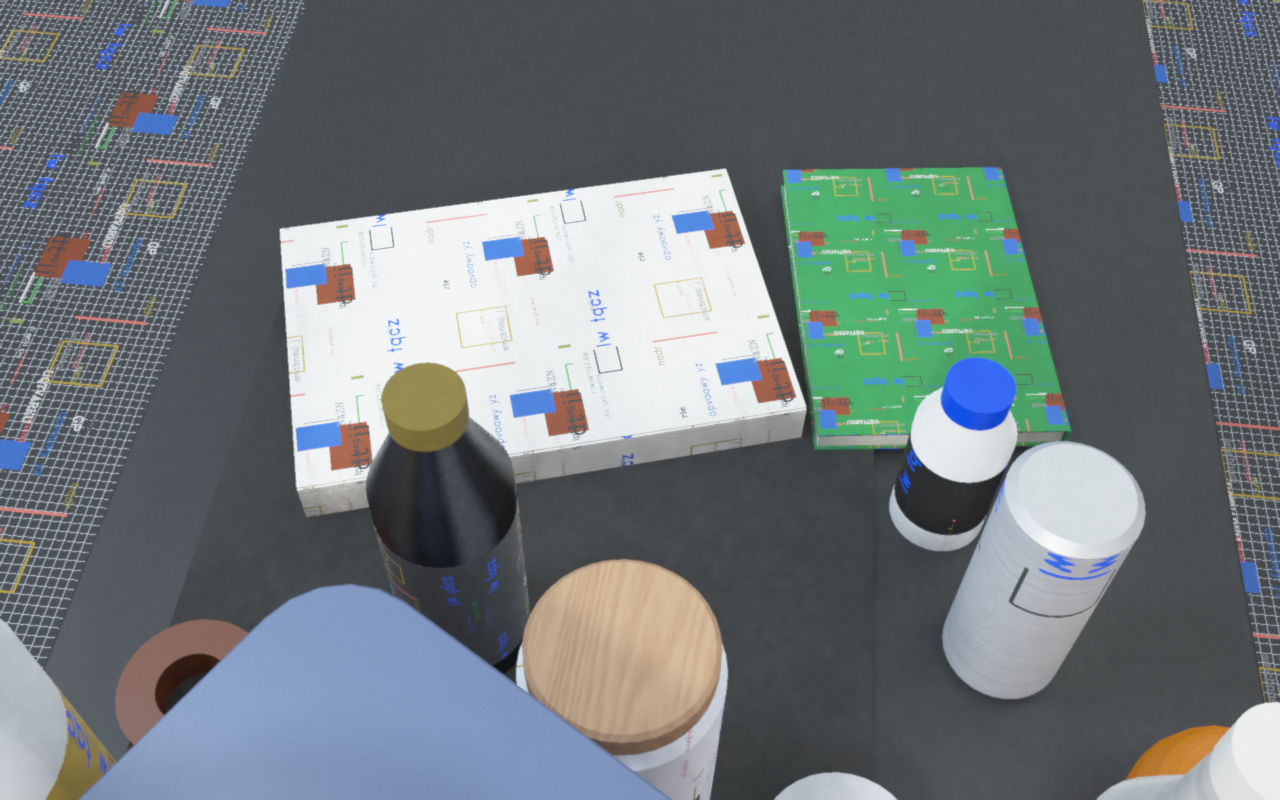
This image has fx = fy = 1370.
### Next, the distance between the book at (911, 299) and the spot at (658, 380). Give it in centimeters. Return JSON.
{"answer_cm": 15.1}

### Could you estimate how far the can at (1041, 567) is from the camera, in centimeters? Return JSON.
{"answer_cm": 52.0}

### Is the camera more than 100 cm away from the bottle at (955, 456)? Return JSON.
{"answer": false}

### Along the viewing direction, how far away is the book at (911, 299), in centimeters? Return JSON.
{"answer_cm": 73.1}

